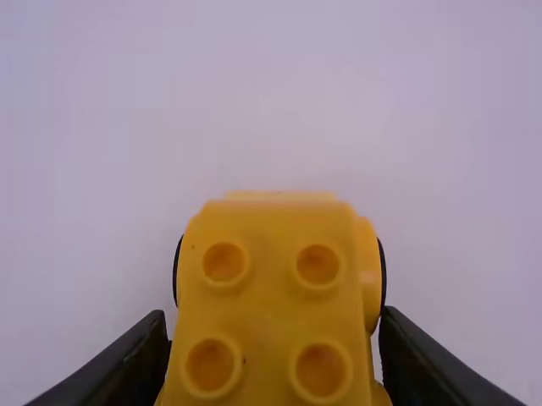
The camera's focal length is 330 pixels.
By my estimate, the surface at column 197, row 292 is 2.8 in from the camera.
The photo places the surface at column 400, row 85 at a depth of 7.1 in.
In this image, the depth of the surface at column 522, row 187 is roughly 7.3 in.
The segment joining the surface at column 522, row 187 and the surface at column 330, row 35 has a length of 5.4 in.
